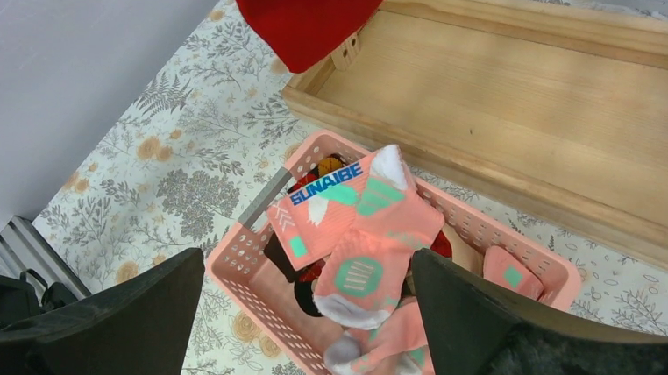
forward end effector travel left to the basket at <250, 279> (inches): 6.1
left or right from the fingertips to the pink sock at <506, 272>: right
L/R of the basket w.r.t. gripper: left
